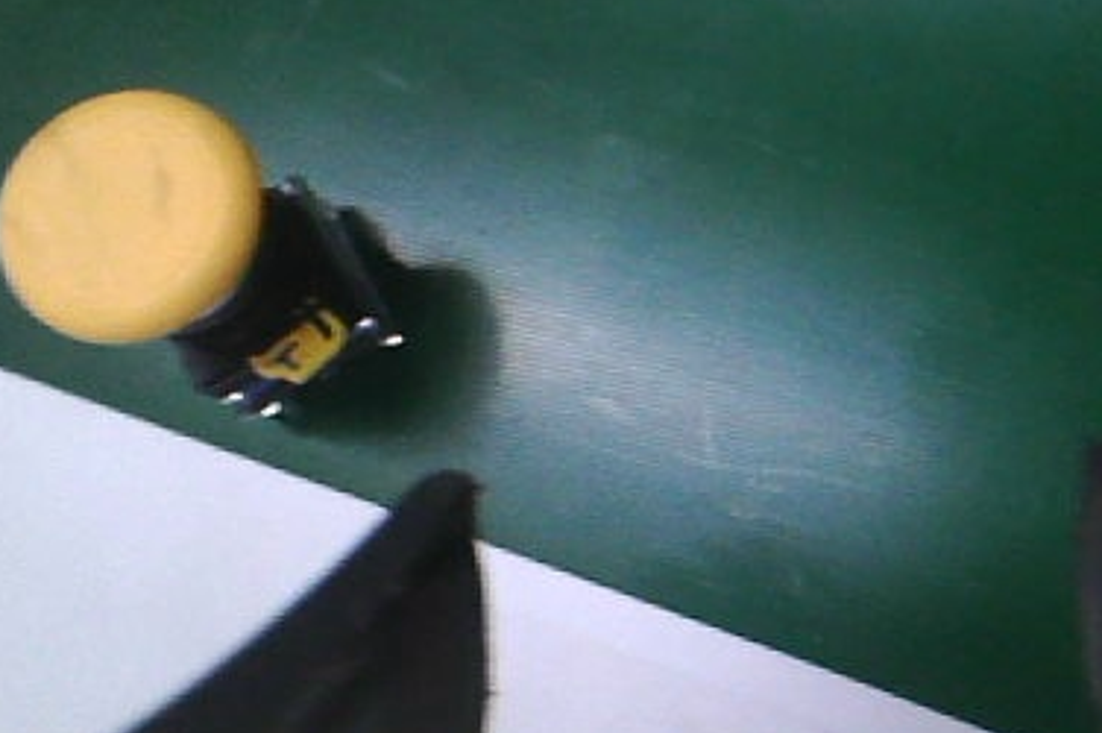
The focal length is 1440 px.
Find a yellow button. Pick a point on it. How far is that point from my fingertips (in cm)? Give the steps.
Where the fingertips would meet: at (804, 573), depth ≈ 11.7 cm
Yellow button: at (127, 209), depth ≈ 20.5 cm
Ahead = object depth − fingertip depth = 20.5 − 11.7 = 8.8 cm
Right of the fingertips ≈ -9.3 cm
Down from the fingertips ≈ -2.7 cm
Straight-line distance = √(ahead² + right² + down²) = √(8.8² + (-9.3)² + (-2.7)²) = 13.1 cm
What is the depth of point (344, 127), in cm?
29.2
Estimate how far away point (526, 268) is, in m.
0.281
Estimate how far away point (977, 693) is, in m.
0.255
